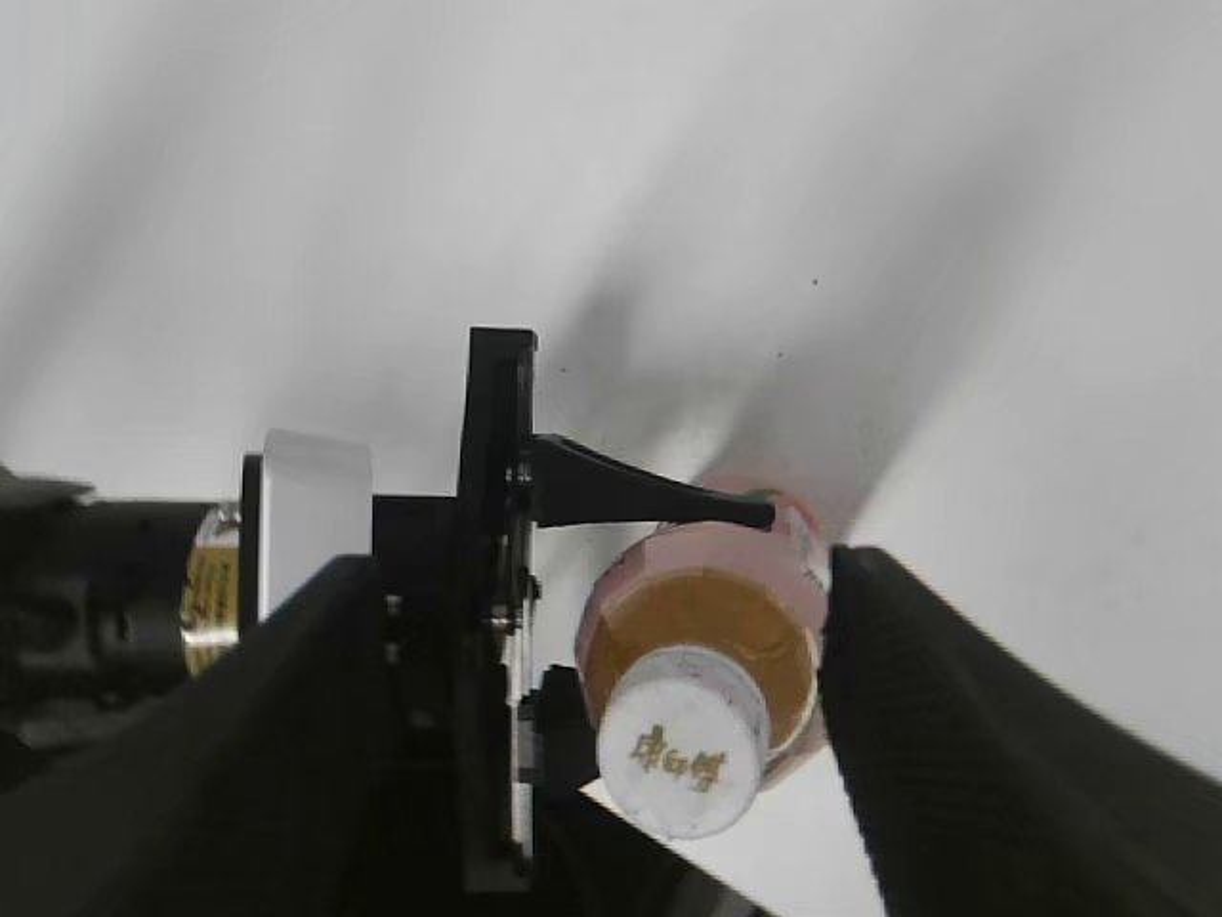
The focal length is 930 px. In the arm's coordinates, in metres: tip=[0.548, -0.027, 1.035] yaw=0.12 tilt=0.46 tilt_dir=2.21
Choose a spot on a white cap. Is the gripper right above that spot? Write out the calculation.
White cap: at (684, 717)
Spot straight below the gripper: (695, 522)
Gap right in the image ≈ 0.005 m
Gap up in the image ≈ -0.024 m
Image right, in the arm's axes = (cos(yaw), sin(yaw)) = (cos(0.12), sin(0.12)) = (0.993, 0.120)
Image up, in the arm's axes = (-sin(yaw), cos(yaw)) = (-0.120, 0.993)
Move = gap right × image right + gap up × image up = 0.005 × (0.993, 0.120) + (-0.024) × (-0.120, 0.993) = (0.008, -0.023) m
Target = tip + move = (0.548, -0.027) + (0.008, -0.023) = (0.556, -0.050) m
Distance to move = √(0.008² + (-0.023)²) = 0.024 m
Lined up (within 0.02 m)? 0.024 ≥ 0.02, so no
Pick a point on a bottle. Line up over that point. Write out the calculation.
Bottle: at (701, 625)
Spot straight below the gripper: (695, 522)
Gap right in the image ≈ 0.004 m
Gap up in the image ≈ -0.018 m
Image right, in the arm's axes = (cos(yaw), sin(yaw)) = (cos(0.12), sin(0.12)) = (0.993, 0.120)
Image up, in the arm's axes = (-sin(yaw), cos(yaw)) = (-0.120, 0.993)
Move = gap right × image right + gap up × image up = 0.004 × (0.993, 0.120) + (-0.018) × (-0.120, 0.993) = (0.006, -0.017) m
Target = tip + move = (0.548, -0.027) + (0.006, -0.017) = (0.554, -0.044) m
Distance to move = √(0.006² + (-0.017)²) = 0.018 m
Lined up before moving (within 0.02 m)? 0.018 < 0.02, so yes
